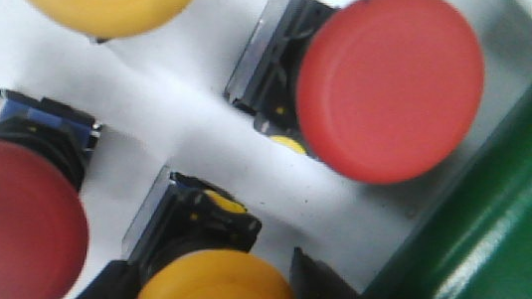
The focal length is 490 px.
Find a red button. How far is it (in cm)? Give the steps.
Pixel: (391, 78)
Edge pixels: (310, 46), (470, 125)
Apparent size = √((470 - 310)² + (125 - 46)²) = 178 px
True size ≈ 3.8 cm
Depth = focal length · true size / apparent size = 490 · 3.8 / 178 = 10.5 cm
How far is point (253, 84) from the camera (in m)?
0.137
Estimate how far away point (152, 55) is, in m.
0.159
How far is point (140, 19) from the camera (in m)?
0.086
